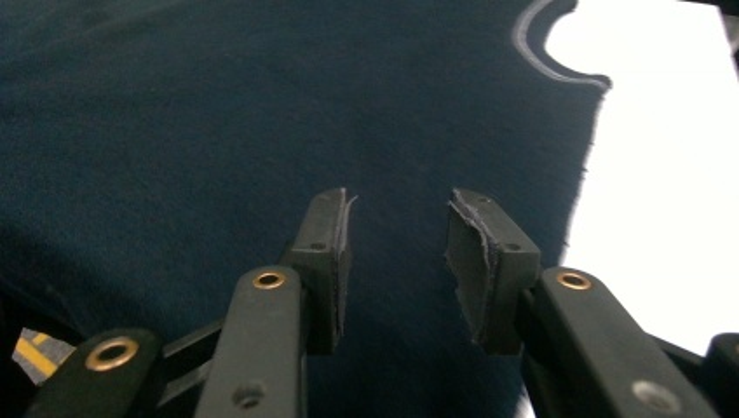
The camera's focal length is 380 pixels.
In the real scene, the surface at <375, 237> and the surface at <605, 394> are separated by 97 mm, point to point.
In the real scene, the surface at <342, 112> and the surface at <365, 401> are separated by 148 mm, point to point.
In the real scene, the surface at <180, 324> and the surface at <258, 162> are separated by 88 mm, point to point.
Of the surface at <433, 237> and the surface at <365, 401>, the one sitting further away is the surface at <433, 237>.
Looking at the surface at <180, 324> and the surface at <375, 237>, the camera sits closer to the surface at <180, 324>.
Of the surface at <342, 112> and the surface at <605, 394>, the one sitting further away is the surface at <342, 112>.
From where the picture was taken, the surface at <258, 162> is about 178 mm away.
